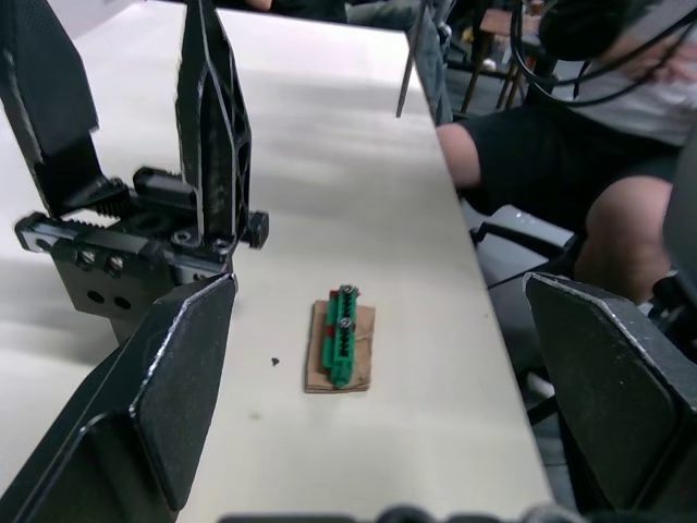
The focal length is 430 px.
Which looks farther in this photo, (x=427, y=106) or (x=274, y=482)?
(x=427, y=106)

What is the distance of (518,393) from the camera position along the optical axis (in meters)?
0.193

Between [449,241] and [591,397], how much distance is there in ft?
0.656

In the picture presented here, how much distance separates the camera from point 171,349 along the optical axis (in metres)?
0.068

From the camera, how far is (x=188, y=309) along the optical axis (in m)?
0.075

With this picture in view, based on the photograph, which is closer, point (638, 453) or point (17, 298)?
point (638, 453)

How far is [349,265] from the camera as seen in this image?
9.63 inches

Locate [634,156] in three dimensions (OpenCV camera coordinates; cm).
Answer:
(57.0, -20.5, 84.0)

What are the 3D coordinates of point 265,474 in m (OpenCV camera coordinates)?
(-0.029, 0.078, 0.155)

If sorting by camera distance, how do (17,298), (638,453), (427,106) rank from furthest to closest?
(427,106), (17,298), (638,453)

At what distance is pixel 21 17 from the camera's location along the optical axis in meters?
0.116

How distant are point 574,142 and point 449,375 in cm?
83.8

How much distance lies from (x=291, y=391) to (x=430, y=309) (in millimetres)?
85

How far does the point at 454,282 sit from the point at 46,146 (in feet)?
0.642

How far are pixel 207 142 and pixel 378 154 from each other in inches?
9.40

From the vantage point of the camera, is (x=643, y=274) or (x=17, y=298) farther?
(x=643, y=274)

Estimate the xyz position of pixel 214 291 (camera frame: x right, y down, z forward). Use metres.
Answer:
(-0.027, 0.006, 0.088)

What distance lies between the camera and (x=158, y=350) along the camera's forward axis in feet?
0.216

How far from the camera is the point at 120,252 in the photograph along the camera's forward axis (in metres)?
0.137

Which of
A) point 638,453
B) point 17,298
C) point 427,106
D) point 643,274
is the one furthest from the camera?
point 643,274

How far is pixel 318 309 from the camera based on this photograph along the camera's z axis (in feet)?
0.700

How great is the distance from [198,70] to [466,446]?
16.3cm

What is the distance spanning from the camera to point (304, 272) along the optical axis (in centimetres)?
23.6
